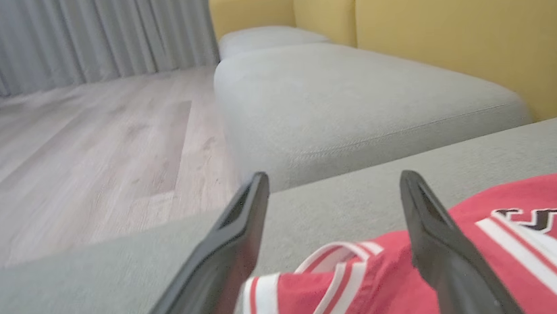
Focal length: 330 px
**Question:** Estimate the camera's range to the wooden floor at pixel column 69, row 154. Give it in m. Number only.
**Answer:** 1.648

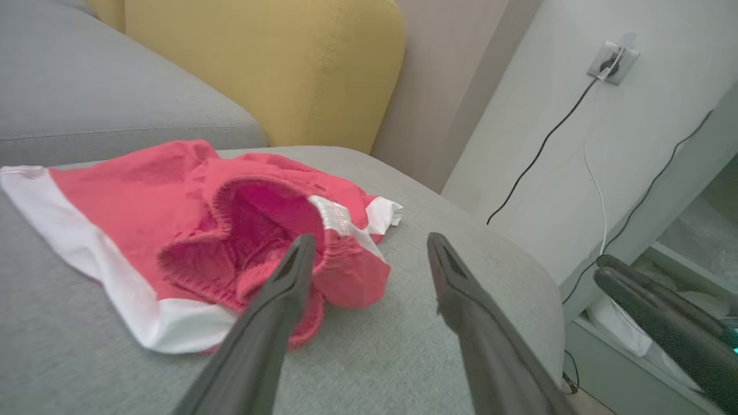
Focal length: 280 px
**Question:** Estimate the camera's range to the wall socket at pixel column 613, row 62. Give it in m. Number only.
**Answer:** 0.671

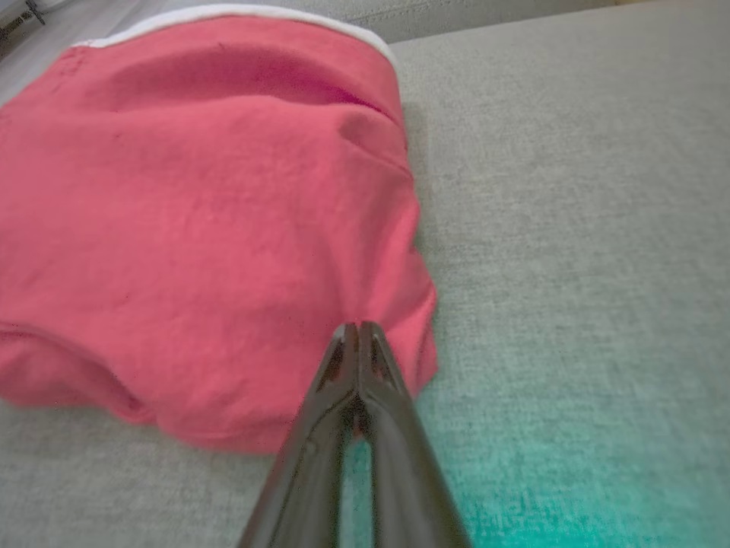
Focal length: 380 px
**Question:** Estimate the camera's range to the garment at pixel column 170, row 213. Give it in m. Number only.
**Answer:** 0.110

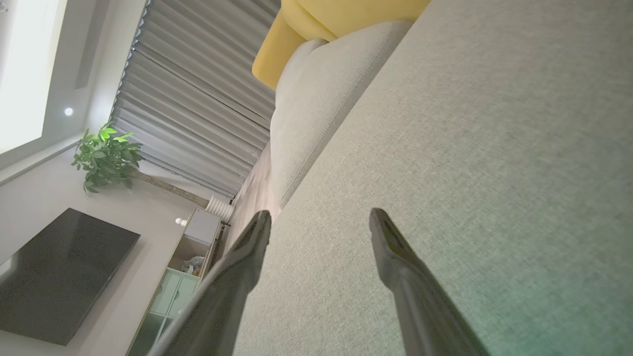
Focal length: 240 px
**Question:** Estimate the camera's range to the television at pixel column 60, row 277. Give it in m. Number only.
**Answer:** 1.858

